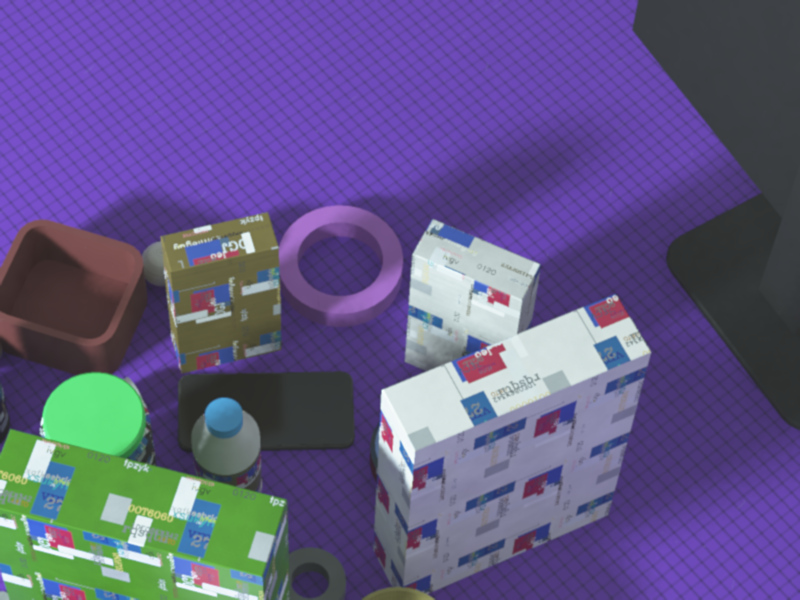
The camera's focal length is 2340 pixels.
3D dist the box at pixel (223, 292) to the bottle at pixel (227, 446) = 0.14m.
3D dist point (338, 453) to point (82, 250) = 0.29m.
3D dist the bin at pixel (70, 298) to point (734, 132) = 0.60m.
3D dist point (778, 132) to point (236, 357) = 0.50m.
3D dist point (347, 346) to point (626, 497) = 0.28m.
